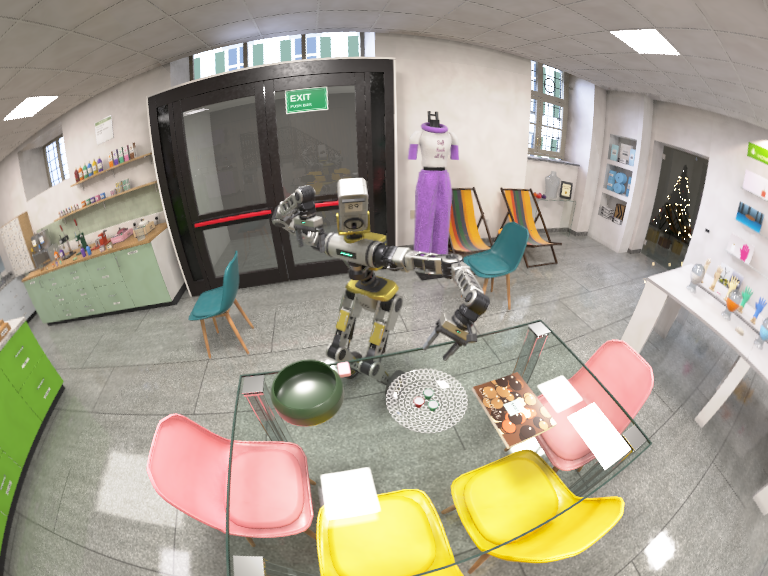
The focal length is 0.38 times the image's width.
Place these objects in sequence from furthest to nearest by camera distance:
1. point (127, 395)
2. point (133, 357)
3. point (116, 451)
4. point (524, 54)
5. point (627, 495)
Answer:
point (524, 54) > point (133, 357) > point (127, 395) > point (116, 451) > point (627, 495)

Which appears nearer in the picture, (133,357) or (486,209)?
(133,357)

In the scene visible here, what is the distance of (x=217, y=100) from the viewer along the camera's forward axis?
2124 mm

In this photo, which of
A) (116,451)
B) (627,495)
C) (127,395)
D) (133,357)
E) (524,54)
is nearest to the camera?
(627,495)

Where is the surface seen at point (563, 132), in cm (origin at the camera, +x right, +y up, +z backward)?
(335.8, 290.9, -419.3)

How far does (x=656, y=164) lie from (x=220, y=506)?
668.0 centimetres

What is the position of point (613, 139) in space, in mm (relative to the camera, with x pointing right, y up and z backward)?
(4134, 2675, -3616)

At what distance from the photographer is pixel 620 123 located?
325.3 centimetres

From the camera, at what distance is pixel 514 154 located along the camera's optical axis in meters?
3.61

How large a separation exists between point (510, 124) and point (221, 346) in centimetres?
442.1

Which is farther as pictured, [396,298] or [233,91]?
[233,91]

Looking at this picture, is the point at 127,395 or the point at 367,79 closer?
the point at 127,395

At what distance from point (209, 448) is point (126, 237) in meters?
3.09

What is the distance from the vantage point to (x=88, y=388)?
166.3 cm

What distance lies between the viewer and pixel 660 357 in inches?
75.45

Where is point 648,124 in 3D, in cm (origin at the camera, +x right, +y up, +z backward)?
(437.4, 270.4, -283.9)

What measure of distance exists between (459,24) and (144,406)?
4.62 meters

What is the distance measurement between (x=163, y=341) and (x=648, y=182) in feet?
23.91

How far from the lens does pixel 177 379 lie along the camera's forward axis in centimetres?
195.6

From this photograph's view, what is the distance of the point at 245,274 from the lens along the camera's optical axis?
3.14m

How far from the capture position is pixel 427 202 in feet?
9.50

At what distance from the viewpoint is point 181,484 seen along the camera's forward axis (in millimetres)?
727

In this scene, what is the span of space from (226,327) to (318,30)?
10.901 ft
